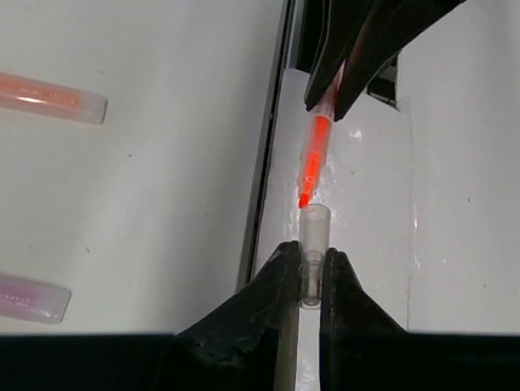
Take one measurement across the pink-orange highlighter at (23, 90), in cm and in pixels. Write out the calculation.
True span ≈ 2.3 cm
Edges: (19, 110), (26, 79)
Span in the image = √((26 − 19)² + (110 − 79)²) = 32 px
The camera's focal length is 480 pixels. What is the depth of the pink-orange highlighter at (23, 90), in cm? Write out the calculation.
Depth = focal length × true span / span in the image = 480 × 2.3 / 32 = 34.5 cm
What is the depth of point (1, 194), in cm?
32.6
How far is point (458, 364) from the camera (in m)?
0.033
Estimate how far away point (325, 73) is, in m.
0.178
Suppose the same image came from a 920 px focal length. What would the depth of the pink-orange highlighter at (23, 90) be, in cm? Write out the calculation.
Depth = focal length × true span / span in the image = 920 × 2.3 / 32 = 66.1 cm
